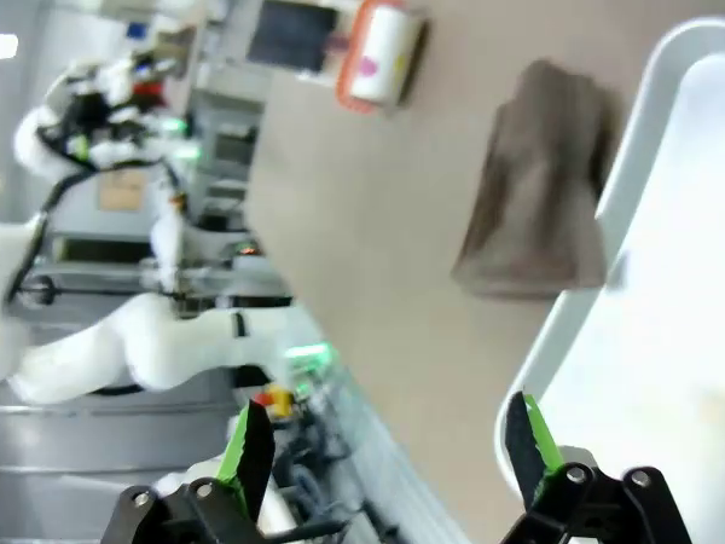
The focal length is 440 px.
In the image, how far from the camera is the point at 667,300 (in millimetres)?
215

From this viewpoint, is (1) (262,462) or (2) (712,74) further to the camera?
(2) (712,74)

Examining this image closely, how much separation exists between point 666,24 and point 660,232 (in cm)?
13.4

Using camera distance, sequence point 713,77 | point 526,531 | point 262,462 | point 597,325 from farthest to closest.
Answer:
1. point 597,325
2. point 713,77
3. point 262,462
4. point 526,531

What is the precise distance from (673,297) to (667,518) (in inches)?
7.30

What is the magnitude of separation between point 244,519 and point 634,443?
0.247m

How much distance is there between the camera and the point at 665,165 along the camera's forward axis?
0.702 feet

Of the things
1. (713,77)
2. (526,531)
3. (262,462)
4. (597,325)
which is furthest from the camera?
(597,325)

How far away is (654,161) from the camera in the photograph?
0.219 meters

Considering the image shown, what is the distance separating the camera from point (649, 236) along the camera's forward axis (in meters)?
0.227

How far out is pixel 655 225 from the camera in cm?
22.3

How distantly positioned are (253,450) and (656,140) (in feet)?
0.847

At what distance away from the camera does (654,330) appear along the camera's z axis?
0.222m

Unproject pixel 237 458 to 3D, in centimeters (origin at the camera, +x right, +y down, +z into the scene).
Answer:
(-3.4, 5.1, 11.0)

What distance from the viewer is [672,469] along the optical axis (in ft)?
0.653

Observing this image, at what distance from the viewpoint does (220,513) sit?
0.085 m

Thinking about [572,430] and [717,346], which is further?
[572,430]

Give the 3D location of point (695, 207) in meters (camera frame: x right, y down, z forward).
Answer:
(0.188, -0.038, 0.198)

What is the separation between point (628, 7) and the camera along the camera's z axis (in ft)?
0.718

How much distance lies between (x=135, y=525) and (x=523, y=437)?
106mm

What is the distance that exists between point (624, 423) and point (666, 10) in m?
0.266

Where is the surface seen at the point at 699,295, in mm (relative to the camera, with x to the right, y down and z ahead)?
(189, 12, 197)
